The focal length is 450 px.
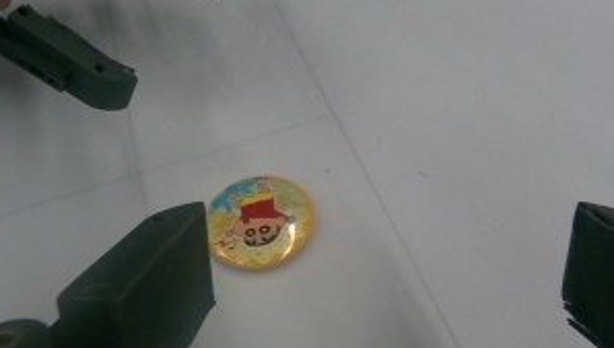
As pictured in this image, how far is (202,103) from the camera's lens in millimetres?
226

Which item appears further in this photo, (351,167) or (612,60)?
(612,60)

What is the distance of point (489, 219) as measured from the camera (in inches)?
6.86

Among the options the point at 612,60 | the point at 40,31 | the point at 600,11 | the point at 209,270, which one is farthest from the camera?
the point at 600,11

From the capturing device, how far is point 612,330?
0.076m

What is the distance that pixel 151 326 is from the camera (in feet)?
0.236

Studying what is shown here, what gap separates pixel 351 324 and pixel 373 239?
35mm

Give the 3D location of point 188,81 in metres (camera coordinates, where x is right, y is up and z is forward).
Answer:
(-0.059, 0.047, 0.236)

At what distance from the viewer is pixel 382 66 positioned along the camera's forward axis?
23.2cm

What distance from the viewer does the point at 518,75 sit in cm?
22.1

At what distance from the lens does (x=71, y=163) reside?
0.688 feet

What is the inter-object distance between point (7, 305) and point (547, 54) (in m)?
0.268

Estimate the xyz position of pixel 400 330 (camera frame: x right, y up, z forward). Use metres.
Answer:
(0.033, -0.055, 0.152)

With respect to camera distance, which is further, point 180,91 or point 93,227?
point 180,91

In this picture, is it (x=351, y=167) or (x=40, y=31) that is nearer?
(x=40, y=31)

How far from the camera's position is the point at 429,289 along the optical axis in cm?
15.9

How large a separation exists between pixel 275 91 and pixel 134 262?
6.46 inches

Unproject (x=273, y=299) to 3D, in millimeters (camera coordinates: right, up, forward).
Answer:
(-12, -46, 163)

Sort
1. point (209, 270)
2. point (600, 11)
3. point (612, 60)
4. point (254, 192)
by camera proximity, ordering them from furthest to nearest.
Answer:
point (600, 11) → point (612, 60) → point (254, 192) → point (209, 270)

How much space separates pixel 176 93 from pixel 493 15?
0.587 ft

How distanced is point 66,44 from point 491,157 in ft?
0.548

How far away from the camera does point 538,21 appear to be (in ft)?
0.805

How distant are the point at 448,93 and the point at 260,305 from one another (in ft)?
0.442
